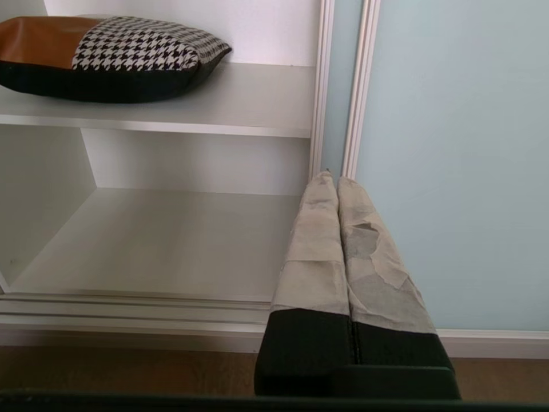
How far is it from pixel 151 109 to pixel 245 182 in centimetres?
53.5

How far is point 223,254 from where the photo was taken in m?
1.001

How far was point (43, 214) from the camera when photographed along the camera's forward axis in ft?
3.322

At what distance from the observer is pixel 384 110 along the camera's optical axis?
0.532 m

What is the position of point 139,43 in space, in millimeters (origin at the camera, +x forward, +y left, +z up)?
(668, 235, 285)

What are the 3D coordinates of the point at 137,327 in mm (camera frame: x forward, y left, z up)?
(819, 294, -263)

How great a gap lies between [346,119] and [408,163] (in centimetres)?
12.3

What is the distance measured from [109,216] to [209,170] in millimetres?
322

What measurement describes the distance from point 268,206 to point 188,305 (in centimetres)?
42.8

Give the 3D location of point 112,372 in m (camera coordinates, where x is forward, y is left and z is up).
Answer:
(0.818, 0.348, -0.359)

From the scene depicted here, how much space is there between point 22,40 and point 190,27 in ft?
1.350

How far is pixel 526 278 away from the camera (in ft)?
2.260

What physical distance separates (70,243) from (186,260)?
0.330 metres

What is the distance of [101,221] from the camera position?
1.116 meters

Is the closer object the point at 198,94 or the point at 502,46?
the point at 502,46

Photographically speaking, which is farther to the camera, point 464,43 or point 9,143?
point 9,143

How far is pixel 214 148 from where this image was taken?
1.148 metres

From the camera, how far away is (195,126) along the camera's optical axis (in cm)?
64.8

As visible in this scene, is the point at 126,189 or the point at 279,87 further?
the point at 126,189

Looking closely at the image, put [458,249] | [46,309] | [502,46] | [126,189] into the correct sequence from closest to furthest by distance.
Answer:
1. [502,46]
2. [458,249]
3. [46,309]
4. [126,189]

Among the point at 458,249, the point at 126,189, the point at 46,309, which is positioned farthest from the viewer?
the point at 126,189

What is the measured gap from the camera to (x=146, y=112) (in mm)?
684

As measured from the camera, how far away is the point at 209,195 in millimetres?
1216
